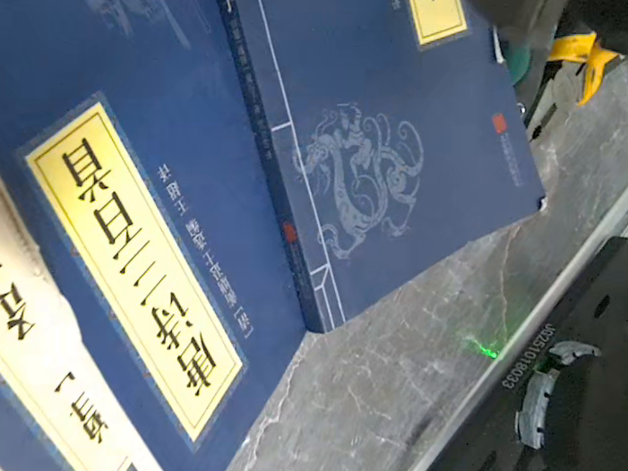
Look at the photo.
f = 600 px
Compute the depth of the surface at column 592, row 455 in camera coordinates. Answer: About 10.7 cm from the camera.
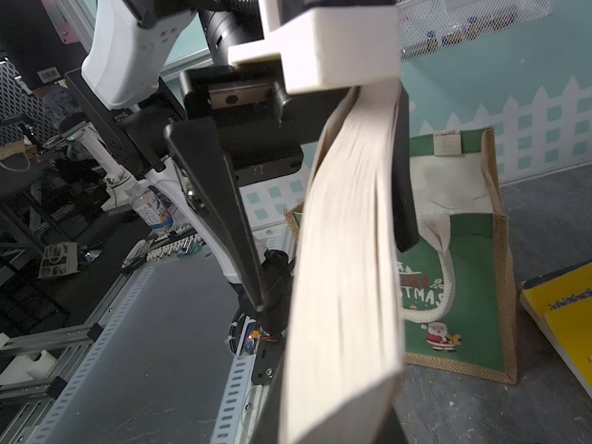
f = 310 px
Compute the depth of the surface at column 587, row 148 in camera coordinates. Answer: About 63.3 cm from the camera.
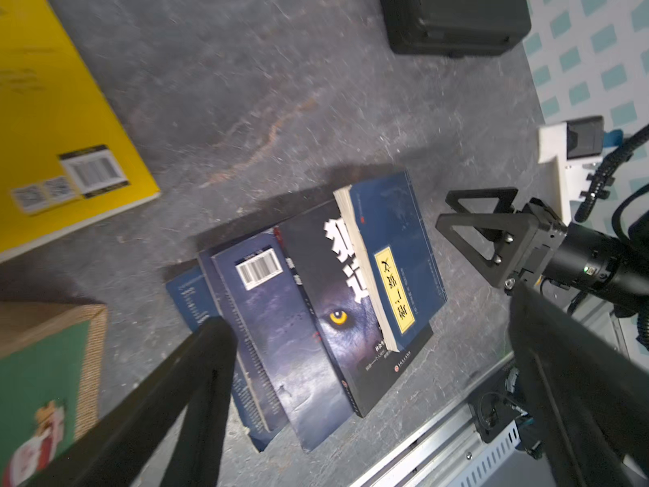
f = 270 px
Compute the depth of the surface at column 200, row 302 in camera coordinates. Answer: About 23.3 cm from the camera.
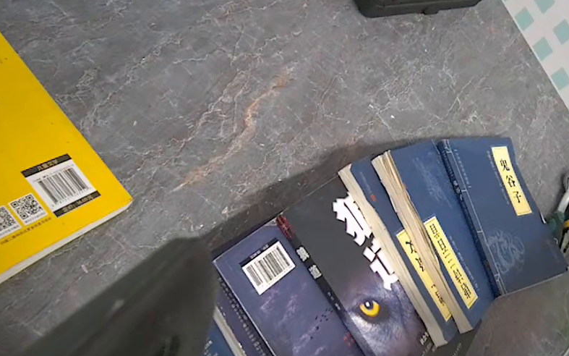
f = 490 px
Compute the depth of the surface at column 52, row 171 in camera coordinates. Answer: About 40.1 cm from the camera.
